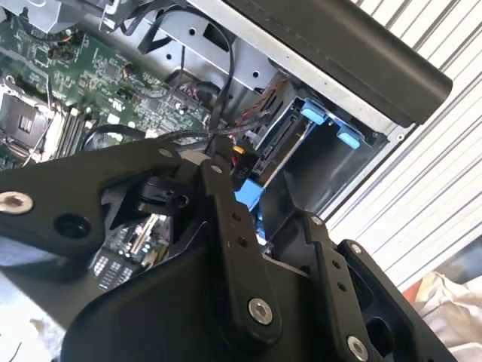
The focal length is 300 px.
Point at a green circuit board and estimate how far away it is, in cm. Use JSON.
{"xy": [87, 79], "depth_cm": 34.2}
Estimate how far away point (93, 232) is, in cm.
6.5
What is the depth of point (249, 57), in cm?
24.3
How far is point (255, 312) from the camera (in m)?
0.063
